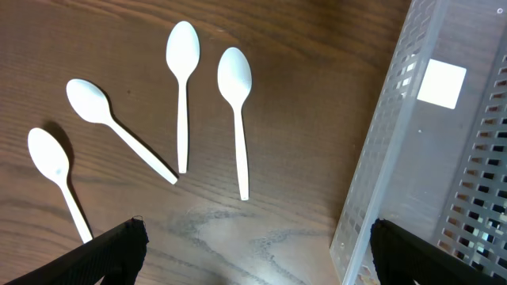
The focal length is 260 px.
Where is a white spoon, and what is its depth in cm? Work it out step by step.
Location: (182, 51)
Endpoints: (182, 21), (182, 172)
Size in the image = 172 - 21 = 151 px
True size: about 16.8 cm
Distance from the camera = focal length * true size / size in the image = 260 * 16.8 / 151 = 28.9 cm
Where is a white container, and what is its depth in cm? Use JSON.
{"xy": [428, 184], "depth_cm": 28.0}
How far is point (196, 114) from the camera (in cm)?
28.7
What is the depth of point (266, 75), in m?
0.283
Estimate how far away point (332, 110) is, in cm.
28.2
